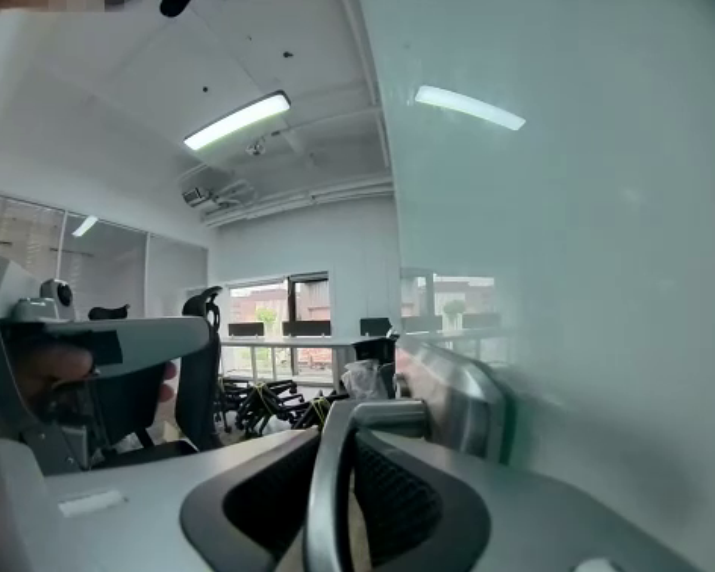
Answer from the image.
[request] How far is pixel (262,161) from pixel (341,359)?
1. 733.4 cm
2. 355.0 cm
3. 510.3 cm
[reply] 2
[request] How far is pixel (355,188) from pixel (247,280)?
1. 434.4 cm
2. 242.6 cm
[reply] 2
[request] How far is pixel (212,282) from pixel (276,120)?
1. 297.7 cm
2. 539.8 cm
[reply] 1
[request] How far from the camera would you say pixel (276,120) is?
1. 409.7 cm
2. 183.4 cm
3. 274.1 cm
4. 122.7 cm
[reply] 3
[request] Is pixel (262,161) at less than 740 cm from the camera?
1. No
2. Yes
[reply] 2
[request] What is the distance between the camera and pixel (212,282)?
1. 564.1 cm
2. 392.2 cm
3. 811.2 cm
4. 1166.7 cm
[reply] 2
